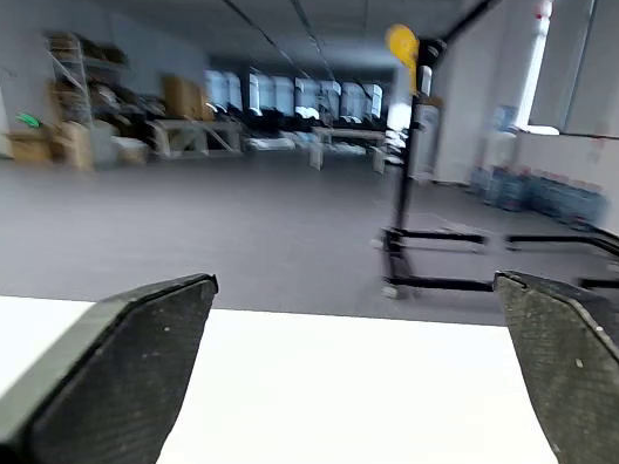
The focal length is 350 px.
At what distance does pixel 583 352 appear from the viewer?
0.06m

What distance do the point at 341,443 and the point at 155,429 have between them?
20.7 centimetres

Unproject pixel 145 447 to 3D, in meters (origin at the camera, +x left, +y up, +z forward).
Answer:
(0.030, -0.040, 0.067)

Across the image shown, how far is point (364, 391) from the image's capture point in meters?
0.28

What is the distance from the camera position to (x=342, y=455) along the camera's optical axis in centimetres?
22.9

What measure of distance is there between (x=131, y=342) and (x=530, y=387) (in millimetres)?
82

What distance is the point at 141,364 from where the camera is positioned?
0.223 ft

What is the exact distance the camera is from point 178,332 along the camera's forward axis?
8.2 centimetres

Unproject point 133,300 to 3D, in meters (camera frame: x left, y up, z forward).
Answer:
(0.033, -0.013, 0.071)

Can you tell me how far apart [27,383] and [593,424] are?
0.09 meters

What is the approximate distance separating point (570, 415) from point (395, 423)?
0.23 m

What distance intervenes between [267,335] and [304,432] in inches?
4.87

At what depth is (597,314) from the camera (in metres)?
0.06

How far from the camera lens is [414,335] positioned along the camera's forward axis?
0.36 meters

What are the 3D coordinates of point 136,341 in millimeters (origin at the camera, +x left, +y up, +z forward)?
(32, -20, 68)

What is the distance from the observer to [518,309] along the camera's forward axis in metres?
0.08

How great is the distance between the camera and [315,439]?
9.50 inches
